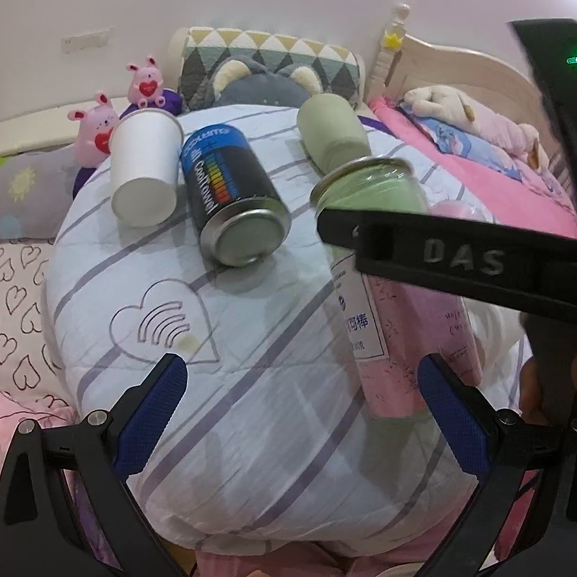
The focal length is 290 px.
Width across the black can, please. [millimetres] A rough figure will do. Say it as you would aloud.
Fifty-seven millimetres
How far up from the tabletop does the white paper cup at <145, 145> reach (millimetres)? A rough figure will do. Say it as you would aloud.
Sixty-four millimetres
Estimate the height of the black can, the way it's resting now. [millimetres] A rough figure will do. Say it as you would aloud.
Fifty-eight millimetres
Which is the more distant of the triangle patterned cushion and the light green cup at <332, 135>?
The triangle patterned cushion
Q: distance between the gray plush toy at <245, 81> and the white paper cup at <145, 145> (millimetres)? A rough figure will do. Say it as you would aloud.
Seven hundred sixty-three millimetres
